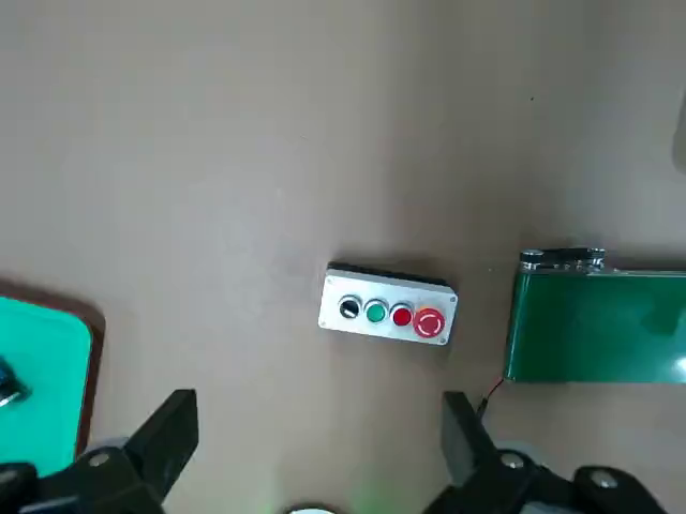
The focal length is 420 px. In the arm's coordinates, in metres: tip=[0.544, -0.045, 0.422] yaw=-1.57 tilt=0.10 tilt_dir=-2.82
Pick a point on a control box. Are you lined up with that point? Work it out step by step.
Control box: at (372, 302)
Spot straight below the gripper: (333, 230)
Error right in the image ≈ 0.048 m
Error up in the image ≈ -0.080 m
Image right, in the arm's axes = (cos(yaw), sin(yaw)) = (cos(-1.57), sin(-1.57)) = (0.001, -1.000)
Image up, in the arm's axes = (-sin(yaw), cos(yaw)) = (1.000, 0.001)
Move = error right × image right + error up × image up = 0.048 × (0.001, -1.000) + (-0.080) × (1.000, 0.001) = (-0.080, -0.048) m
Goal = tip + move = (0.544, -0.045) + (-0.080, -0.048) = (0.464, -0.093) m
Length of the move = √((-0.080)² + (-0.048)²) = 0.093 m
Lined up (within 0.02 m)? 0.093 ≥ 0.02, so no
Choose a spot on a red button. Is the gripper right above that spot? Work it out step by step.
Red button: at (430, 321)
Spot straight below the gripper: (333, 230)
Error right in the image ≈ 0.118 m
Error up in the image ≈ -0.101 m
Image right, in the arm's axes = (cos(yaw), sin(yaw)) = (cos(-1.57), sin(-1.57)) = (0.001, -1.000)
Image up, in the arm's axes = (-sin(yaw), cos(yaw)) = (1.000, 0.001)
Move = error right × image right + error up × image up = 0.118 × (0.001, -1.000) + (-0.101) × (1.000, 0.001) = (-0.101, -0.118) m
Goal = tip + move = (0.544, -0.045) + (-0.101, -0.118) = (0.443, -0.163) m
Length of the move = √((-0.101)² + (-0.118)²) = 0.155 m
Lined up (within 0.02 m)? 0.155 ≥ 0.02, so no
